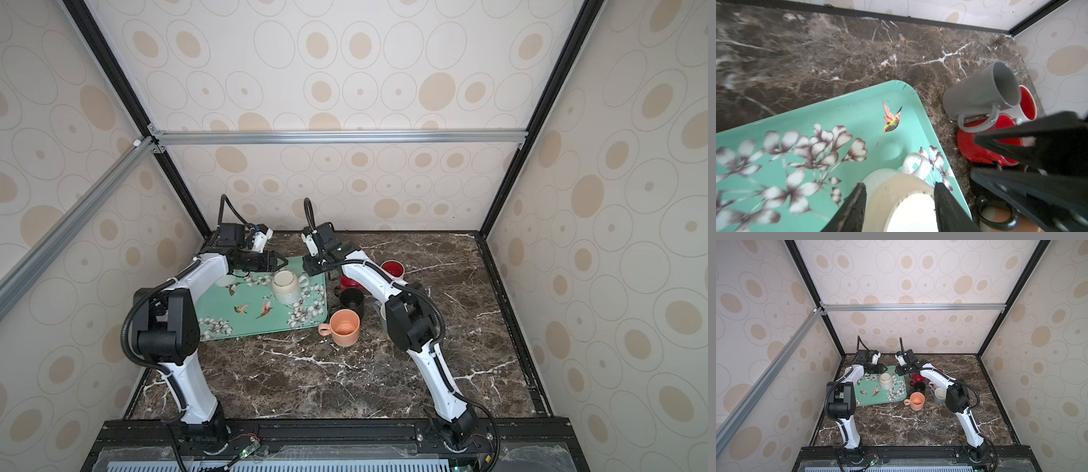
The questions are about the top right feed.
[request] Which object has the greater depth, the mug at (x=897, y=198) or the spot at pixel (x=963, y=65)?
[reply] spot at pixel (x=963, y=65)
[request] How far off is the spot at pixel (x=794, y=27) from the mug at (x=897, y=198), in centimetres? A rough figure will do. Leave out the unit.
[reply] 27
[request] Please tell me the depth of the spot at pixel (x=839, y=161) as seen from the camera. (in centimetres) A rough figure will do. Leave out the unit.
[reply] 18
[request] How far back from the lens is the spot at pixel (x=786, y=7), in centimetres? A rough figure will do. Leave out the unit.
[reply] 20
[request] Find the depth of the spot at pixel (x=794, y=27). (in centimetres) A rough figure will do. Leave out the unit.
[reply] 20
